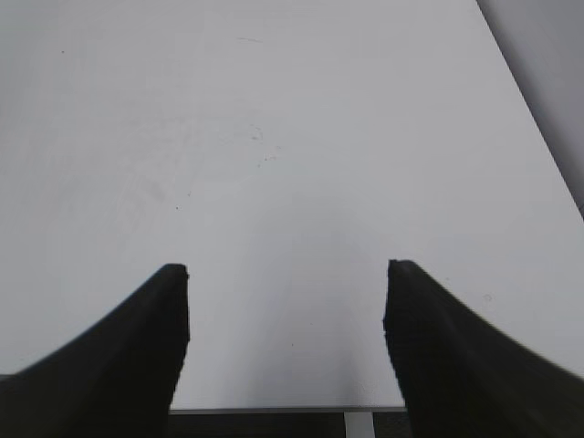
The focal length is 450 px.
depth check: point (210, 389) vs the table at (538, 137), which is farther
The table at (538, 137)
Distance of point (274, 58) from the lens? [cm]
55.9 cm
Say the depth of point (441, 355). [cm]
8.5 cm
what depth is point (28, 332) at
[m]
0.340 m
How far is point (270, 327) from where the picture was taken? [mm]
351 mm
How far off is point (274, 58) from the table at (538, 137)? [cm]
31.9 cm
